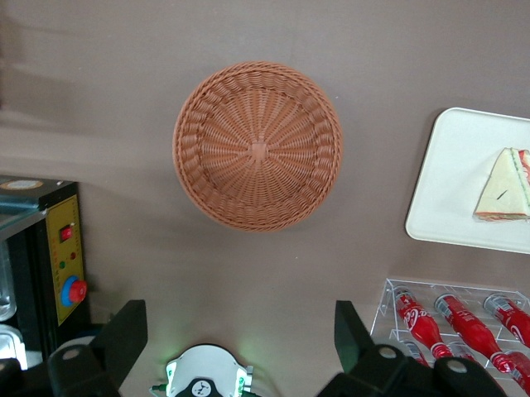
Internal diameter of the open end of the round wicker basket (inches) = 11
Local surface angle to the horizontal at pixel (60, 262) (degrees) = 89
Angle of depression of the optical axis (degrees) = 73
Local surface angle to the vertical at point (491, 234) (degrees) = 89
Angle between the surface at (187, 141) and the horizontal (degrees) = 56
